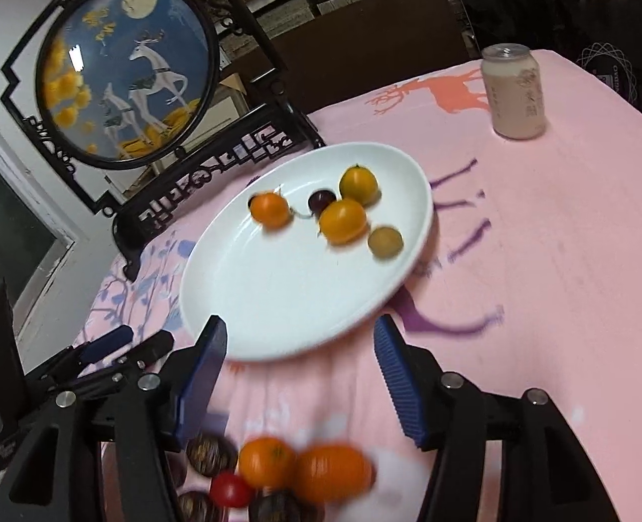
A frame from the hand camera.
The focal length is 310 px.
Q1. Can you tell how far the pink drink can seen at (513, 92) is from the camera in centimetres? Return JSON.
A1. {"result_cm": 21.7}

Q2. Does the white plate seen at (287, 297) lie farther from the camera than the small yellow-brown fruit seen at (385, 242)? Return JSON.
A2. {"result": true}

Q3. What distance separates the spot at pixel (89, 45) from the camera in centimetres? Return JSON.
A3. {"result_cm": 26.3}

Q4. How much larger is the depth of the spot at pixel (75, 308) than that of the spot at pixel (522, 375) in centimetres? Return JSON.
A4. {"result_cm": 84.4}

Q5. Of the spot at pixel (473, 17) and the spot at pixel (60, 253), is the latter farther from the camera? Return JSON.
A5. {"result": true}

